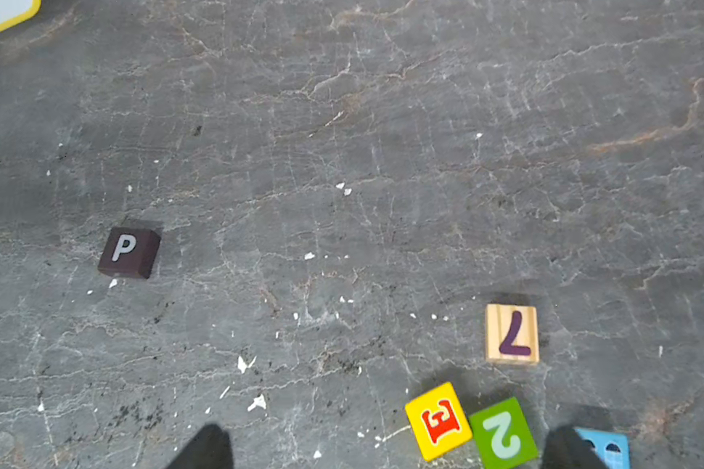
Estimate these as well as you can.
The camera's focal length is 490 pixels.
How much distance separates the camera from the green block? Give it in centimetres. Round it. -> 27
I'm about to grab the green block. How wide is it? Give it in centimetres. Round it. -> 3
